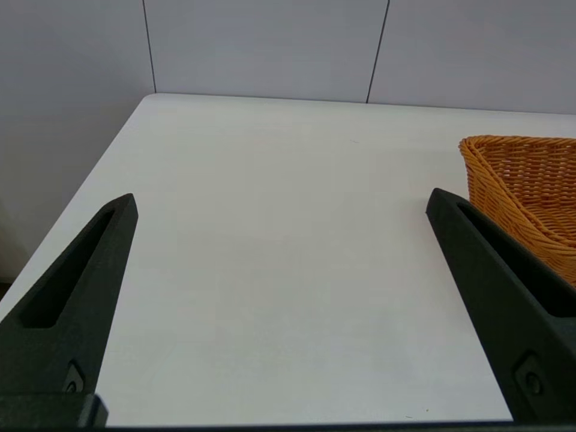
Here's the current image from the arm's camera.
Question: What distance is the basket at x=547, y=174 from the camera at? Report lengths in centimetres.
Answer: The basket at x=547, y=174 sits about 48.6 centimetres away.

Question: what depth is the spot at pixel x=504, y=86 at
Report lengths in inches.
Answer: 26.9 inches or so.

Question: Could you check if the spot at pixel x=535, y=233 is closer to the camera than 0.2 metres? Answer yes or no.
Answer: No.

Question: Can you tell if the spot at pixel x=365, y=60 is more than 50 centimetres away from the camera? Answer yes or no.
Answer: Yes.

